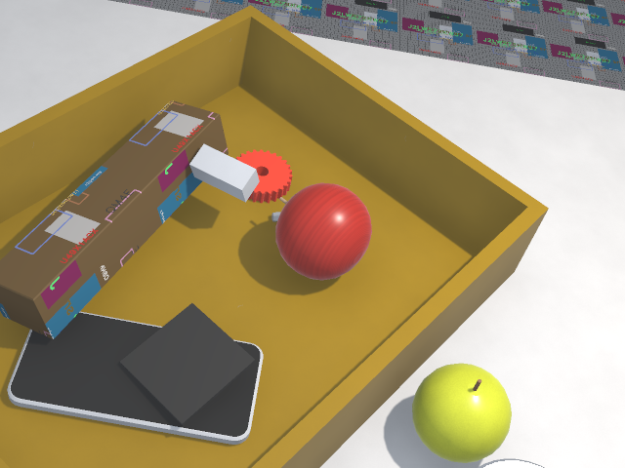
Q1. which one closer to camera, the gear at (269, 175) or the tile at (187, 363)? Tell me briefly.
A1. The tile, I think.

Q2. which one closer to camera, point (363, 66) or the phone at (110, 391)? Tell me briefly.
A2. The phone at (110, 391), I think.

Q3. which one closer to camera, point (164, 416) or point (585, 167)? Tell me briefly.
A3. Point (164, 416), I think.

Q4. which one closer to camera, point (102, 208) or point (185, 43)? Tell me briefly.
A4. Point (102, 208), I think.

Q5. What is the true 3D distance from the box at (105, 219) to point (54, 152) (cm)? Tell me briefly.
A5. 8.8 cm

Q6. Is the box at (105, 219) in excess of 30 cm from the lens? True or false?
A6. True.

